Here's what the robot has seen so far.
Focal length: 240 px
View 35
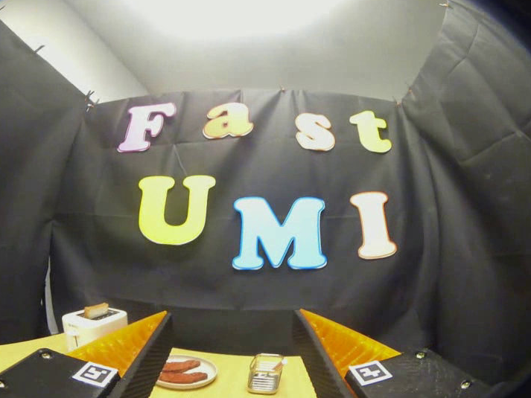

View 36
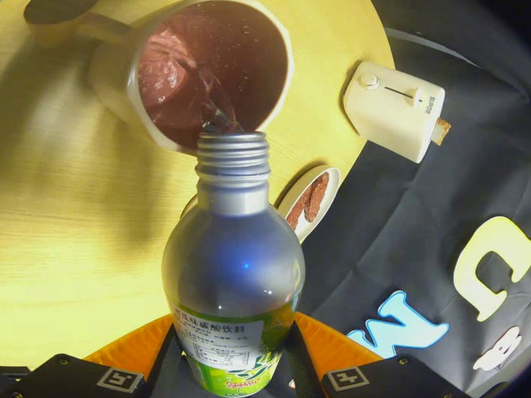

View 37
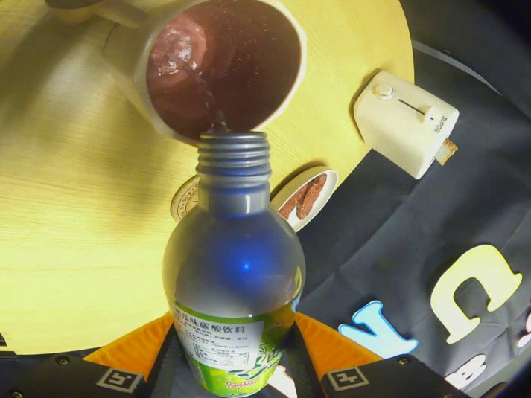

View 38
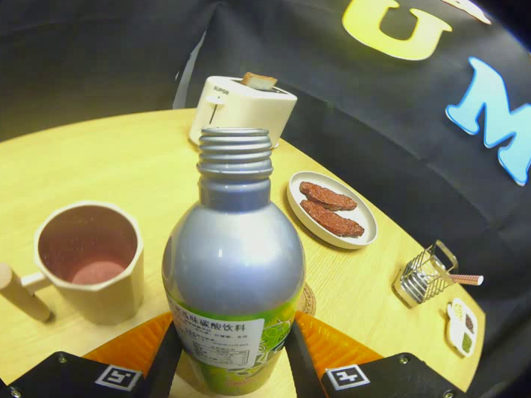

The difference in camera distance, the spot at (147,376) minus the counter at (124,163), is -31cm.
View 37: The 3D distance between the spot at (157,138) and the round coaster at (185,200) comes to 10cm.
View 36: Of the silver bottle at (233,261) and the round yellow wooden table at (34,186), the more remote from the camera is the round yellow wooden table.
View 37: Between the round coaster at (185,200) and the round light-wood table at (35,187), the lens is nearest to the round light-wood table.
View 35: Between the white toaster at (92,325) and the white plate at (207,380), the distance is 33cm.
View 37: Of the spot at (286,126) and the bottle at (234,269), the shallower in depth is the bottle at (234,269).
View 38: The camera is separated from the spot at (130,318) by 18cm.
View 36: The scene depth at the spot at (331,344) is 9cm.
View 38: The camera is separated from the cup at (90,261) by 20cm.
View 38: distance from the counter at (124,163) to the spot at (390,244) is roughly 54cm
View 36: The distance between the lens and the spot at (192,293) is 8cm.
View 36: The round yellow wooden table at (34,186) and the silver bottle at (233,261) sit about 19cm from each other.
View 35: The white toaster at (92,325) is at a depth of 41cm.
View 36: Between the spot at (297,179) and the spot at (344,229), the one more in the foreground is the spot at (297,179).
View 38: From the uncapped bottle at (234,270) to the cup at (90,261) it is 21cm.
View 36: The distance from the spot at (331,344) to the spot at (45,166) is 24cm.
